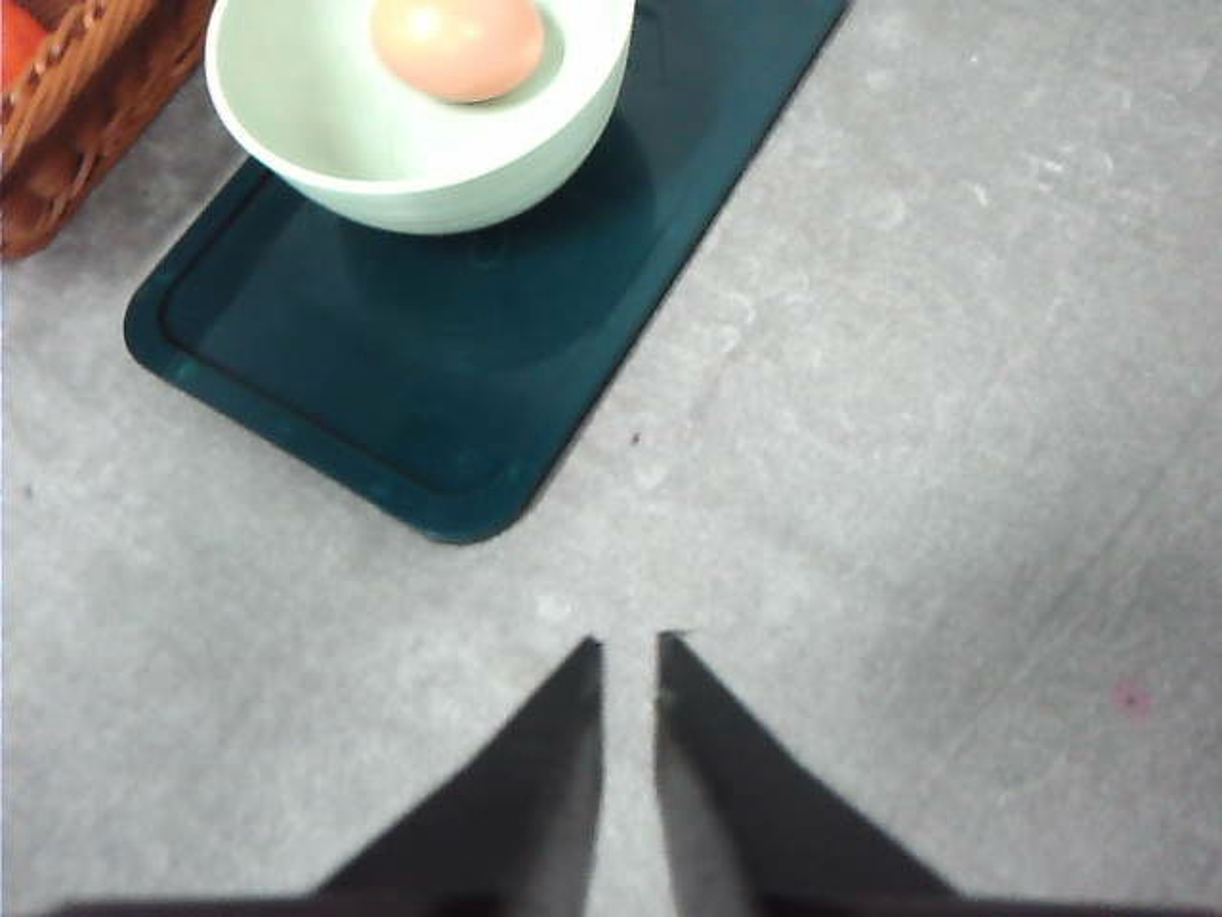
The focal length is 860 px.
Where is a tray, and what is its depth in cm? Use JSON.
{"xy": [430, 371], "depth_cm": 28.8}
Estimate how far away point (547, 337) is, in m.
0.288
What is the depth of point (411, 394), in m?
0.286
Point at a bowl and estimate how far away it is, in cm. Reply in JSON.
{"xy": [401, 161], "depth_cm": 30.9}
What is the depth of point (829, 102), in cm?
31.4
